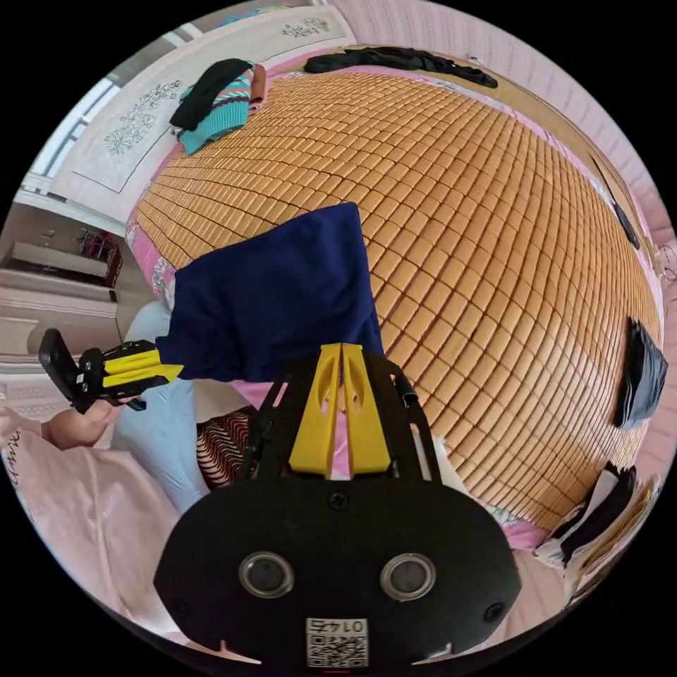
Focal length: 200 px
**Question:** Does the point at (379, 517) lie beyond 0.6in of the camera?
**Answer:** Yes

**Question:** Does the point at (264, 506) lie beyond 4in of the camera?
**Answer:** No

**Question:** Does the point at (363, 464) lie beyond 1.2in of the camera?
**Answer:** Yes

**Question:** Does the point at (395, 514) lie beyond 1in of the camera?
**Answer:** Yes

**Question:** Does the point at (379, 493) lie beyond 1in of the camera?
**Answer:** Yes

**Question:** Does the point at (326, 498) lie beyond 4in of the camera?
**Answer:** No

